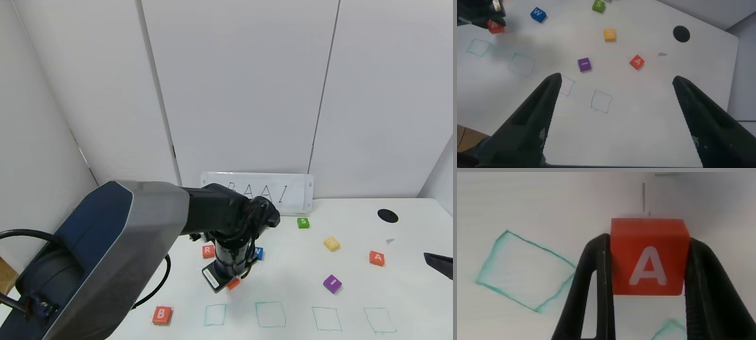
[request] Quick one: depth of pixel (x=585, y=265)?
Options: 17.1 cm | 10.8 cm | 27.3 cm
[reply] 10.8 cm
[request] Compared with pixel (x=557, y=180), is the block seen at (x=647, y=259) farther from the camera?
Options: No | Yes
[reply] No
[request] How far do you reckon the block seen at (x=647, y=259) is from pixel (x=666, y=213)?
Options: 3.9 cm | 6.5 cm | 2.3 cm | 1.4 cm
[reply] 3.9 cm
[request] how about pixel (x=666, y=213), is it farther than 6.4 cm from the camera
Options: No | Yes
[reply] Yes
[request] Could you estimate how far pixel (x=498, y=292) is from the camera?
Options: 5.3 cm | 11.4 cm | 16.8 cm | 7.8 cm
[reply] 16.8 cm
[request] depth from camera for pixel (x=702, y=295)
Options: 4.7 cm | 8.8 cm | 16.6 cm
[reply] 8.8 cm
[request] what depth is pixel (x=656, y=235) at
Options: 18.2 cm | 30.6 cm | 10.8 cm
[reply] 10.8 cm
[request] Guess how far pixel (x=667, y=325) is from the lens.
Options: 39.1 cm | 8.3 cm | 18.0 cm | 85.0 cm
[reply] 18.0 cm
